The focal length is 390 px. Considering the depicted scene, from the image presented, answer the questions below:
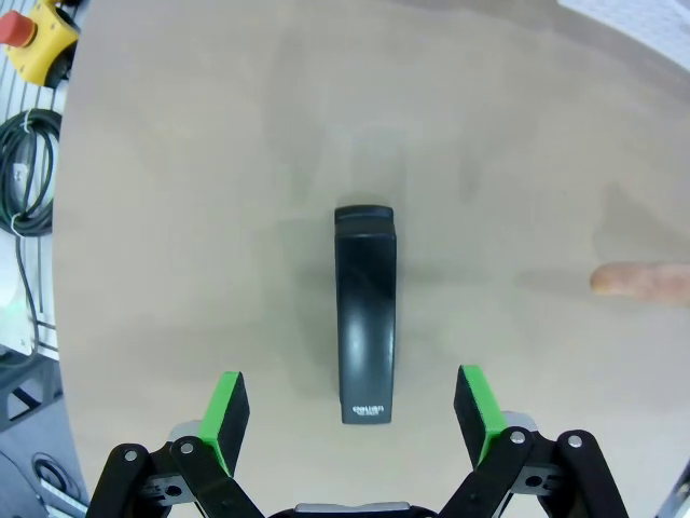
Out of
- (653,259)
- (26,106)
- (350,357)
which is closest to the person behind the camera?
(350,357)

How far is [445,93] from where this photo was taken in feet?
0.667

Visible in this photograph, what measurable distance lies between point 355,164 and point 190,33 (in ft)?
0.440

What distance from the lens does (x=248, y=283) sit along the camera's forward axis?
22.7 cm

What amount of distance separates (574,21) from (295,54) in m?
0.183

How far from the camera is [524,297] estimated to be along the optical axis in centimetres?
22.4

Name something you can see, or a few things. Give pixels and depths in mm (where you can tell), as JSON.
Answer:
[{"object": "yellow stop button", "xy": [38, 33]}, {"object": "black stapler", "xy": [366, 313], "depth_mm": 182}]

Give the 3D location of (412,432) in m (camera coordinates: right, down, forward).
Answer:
(0.045, 0.110, 0.243)

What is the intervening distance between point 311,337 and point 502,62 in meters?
0.203

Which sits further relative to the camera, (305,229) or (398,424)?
(398,424)

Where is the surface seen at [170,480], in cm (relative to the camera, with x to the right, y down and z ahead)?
(-4.7, 5.8, 8.8)

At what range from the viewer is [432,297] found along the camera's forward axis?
0.739 ft

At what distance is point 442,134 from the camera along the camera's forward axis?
20.8 cm

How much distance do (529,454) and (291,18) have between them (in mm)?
237

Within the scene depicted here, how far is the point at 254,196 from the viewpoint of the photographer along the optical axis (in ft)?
0.713

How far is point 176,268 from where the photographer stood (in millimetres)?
227

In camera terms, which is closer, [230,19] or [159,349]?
[230,19]

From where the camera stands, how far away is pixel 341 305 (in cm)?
18.3
